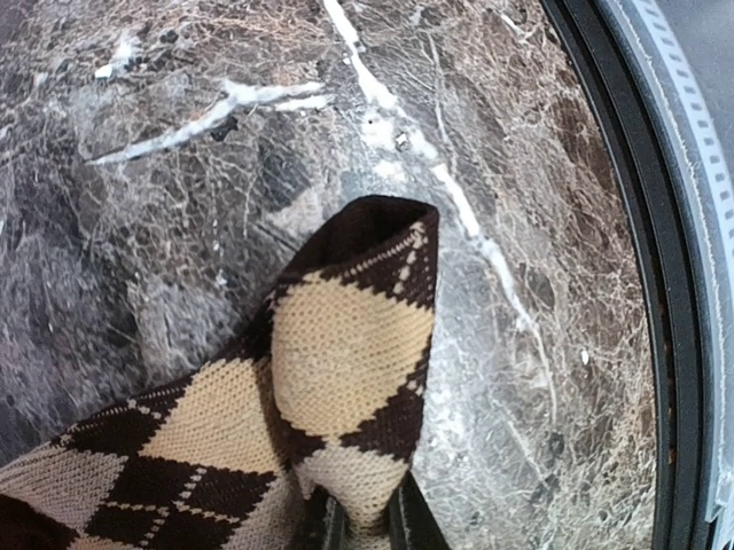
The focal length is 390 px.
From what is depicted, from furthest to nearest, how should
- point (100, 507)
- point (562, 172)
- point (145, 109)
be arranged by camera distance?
1. point (562, 172)
2. point (145, 109)
3. point (100, 507)

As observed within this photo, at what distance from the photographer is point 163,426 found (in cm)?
8.0

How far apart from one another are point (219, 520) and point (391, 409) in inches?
2.18

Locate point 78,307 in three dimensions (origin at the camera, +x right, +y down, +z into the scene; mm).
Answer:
(-74, 8, 87)

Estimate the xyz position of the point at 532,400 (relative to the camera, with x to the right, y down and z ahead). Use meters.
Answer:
(0.057, 0.040, 0.116)

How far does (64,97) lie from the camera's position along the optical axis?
8.8 centimetres

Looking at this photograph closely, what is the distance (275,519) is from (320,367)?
5.0cm

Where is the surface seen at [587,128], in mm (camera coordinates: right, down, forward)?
(92, -59, 132)

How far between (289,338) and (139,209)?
5.8 centimetres

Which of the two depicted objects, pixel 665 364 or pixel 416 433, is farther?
pixel 665 364

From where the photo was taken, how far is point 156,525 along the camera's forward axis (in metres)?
0.078

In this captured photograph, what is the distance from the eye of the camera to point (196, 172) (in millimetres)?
97

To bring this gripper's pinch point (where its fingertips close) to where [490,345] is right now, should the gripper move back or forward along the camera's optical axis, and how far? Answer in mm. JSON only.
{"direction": "forward", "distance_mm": 21}

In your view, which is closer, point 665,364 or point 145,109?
point 145,109

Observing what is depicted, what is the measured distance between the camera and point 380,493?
7.2 cm

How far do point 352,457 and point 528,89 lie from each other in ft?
0.441

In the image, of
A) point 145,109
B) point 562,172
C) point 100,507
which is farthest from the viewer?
point 562,172

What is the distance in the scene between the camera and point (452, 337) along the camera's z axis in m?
0.110

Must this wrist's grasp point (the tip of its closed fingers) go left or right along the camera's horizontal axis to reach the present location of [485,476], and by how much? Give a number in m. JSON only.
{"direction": "right", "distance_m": 0.038}

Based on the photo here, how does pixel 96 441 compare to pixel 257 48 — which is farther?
pixel 257 48

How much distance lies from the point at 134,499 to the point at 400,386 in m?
0.073

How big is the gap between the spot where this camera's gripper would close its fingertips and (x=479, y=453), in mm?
40

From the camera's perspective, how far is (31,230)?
3.32 inches

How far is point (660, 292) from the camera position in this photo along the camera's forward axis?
0.136 metres

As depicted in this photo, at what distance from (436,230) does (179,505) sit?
0.091 meters

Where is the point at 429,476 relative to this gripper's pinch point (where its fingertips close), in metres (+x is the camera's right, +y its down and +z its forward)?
(0.019, 0.005, 0.013)

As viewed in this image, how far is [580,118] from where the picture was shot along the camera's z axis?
0.131 m
